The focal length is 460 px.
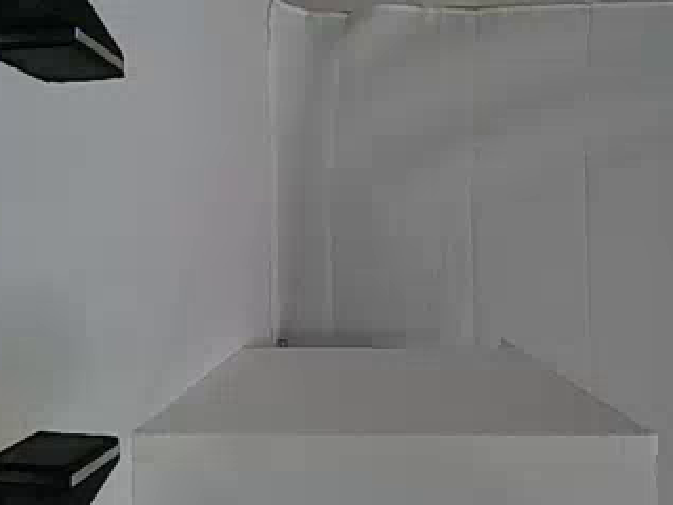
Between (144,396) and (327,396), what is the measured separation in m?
0.166

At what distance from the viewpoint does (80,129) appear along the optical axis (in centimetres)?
31.2

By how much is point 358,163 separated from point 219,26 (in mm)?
405

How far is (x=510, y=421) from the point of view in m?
0.365

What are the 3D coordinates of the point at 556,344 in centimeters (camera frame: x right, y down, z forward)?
(44.9, 18.7, 91.4)

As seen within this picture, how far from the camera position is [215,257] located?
1.891 feet

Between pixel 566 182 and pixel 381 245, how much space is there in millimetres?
401

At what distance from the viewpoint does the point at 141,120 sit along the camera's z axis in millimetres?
398

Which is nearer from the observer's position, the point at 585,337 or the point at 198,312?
the point at 198,312

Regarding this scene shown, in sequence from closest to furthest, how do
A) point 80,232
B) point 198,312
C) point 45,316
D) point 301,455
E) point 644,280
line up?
point 45,316 < point 80,232 < point 301,455 < point 198,312 < point 644,280

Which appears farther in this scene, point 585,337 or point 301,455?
point 585,337

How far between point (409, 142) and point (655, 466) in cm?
72.7

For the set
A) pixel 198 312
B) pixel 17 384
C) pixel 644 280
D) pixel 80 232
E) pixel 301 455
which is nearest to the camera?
pixel 17 384

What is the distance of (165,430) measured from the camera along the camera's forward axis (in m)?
0.368

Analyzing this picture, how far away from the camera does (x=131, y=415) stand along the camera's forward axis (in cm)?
36.5

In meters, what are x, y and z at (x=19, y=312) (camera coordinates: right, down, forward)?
(-0.176, 0.033, 0.253)

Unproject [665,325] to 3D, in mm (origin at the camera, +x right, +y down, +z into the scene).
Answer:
(670, 147, 901)

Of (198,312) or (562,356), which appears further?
(562,356)

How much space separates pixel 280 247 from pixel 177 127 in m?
0.493

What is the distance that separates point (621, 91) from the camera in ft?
3.009

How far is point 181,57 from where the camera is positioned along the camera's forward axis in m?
0.490

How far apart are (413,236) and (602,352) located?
0.451 metres

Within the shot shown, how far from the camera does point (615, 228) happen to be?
2.992 ft
